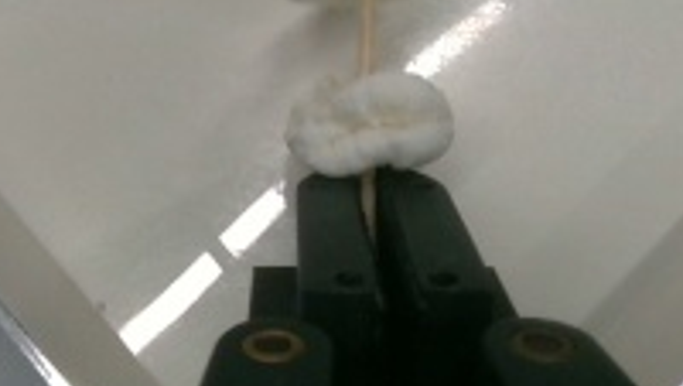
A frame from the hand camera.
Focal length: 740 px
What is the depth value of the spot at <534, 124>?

That's 12.5 cm.

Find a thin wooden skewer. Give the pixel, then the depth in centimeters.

<367, 39>, 11.5 cm

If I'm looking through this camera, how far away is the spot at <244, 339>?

Roughly 7.2 cm from the viewpoint.

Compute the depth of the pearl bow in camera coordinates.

I can't spot any pearl bow.

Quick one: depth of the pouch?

I can't see the pouch here.

